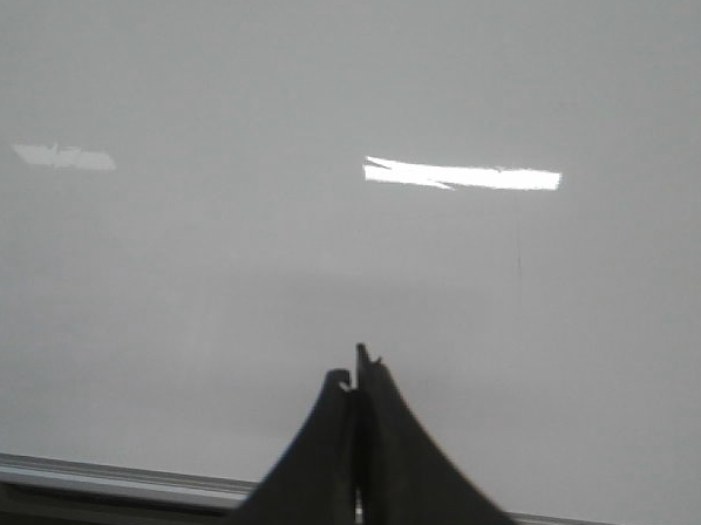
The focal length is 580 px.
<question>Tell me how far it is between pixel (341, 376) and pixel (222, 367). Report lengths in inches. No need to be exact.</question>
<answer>11</answer>
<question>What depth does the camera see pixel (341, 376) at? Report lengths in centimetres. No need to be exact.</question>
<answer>11</answer>
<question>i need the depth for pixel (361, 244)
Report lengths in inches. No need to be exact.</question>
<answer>14</answer>
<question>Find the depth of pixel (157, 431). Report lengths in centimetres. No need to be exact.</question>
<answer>37</answer>
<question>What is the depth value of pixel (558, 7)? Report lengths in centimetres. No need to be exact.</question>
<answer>33</answer>
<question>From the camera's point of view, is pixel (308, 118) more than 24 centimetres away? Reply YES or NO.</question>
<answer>YES.</answer>
